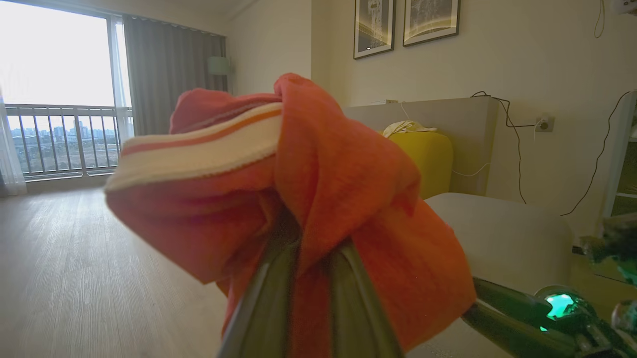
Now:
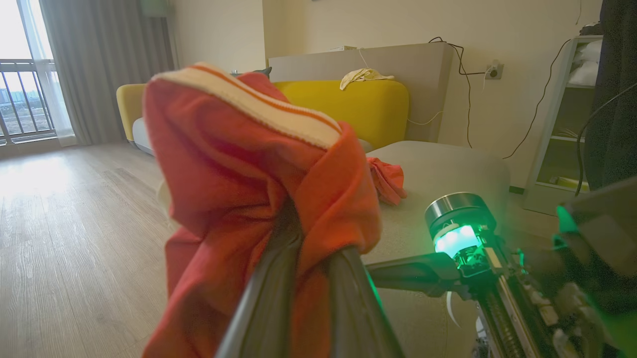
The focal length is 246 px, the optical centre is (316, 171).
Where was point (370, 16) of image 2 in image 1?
[410, 72]
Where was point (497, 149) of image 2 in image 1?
[555, 205]
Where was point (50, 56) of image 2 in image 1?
[129, 105]
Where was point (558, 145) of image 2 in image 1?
[626, 203]
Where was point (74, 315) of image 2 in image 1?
[121, 347]
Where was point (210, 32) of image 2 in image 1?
[263, 87]
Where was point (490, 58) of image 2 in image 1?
[539, 111]
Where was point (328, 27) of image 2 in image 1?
[370, 83]
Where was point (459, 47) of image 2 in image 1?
[505, 101]
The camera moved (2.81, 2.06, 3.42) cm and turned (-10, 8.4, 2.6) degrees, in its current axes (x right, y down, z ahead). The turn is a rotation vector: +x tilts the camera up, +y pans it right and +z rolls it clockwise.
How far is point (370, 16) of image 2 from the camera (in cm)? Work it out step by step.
Same point in image 1: (410, 72)
Lens distortion: small
Without the rotation = (410, 72) rotated by (10, -8.4, -2.6) degrees = (371, 20)
Parallax in y = 20 - 16 = 4 px, too small to triangulate
Estimated depth ≈ 185.3 cm
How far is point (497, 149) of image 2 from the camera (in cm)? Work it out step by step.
Same point in image 1: (555, 205)
Lens distortion: too large to triangulate
Estimated depth ≈ 150.7 cm
